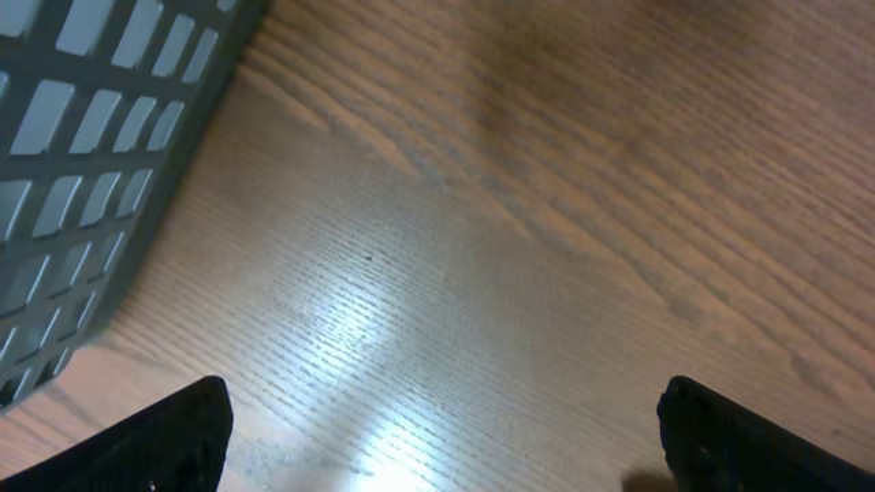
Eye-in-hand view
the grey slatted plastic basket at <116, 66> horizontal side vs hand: left
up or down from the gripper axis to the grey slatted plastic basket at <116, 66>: up
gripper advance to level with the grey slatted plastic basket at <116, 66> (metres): 0.094
